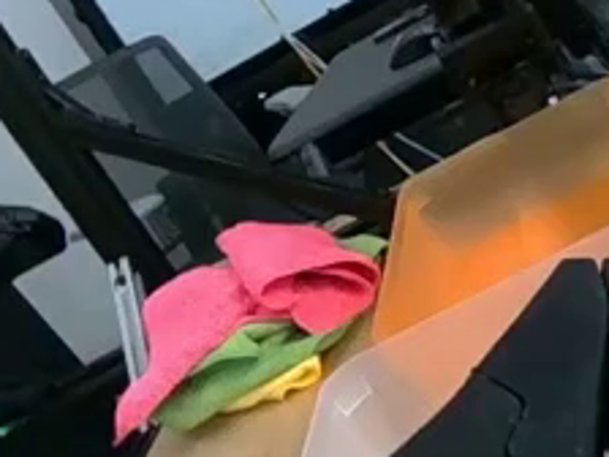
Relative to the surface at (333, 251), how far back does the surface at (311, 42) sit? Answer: around 3219 mm
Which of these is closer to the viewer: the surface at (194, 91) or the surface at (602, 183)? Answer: the surface at (602, 183)
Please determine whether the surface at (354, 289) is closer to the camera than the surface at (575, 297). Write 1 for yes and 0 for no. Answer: 0
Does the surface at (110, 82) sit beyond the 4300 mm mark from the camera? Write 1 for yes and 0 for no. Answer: 0
